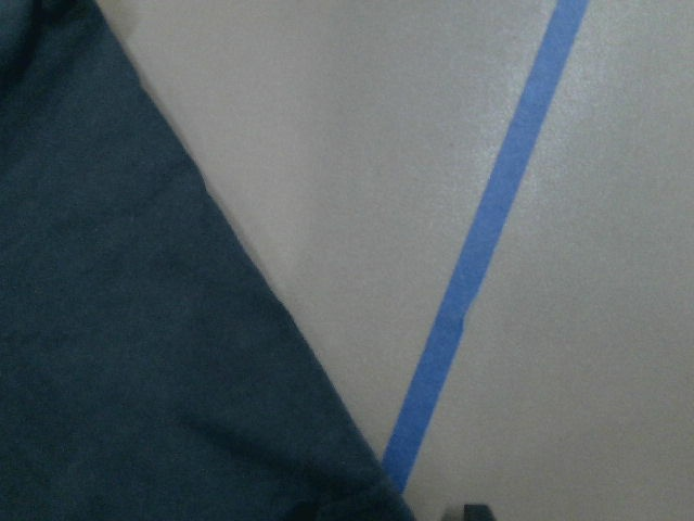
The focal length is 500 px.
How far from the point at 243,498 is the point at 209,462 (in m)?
0.015

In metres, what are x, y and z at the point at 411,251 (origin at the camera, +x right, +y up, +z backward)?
(0.021, 0.003, -0.168)

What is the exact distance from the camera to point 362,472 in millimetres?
152

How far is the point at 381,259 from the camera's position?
0.552ft

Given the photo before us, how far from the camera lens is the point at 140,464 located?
160 mm

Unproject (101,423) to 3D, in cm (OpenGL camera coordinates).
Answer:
(-8.0, -5.4, -16.3)

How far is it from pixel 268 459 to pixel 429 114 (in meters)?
0.125

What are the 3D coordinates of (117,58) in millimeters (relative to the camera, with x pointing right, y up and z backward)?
(-82, 72, -178)

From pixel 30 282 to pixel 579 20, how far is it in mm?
209

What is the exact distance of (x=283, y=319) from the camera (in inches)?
6.51

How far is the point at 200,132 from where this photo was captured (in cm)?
17.8

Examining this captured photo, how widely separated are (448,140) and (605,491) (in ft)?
0.402

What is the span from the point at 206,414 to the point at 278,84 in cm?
11.5

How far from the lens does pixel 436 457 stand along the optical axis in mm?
159

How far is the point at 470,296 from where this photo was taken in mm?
165

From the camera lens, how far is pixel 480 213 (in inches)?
6.61

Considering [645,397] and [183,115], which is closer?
[645,397]

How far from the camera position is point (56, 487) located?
161 mm

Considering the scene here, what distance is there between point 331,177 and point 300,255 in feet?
0.095
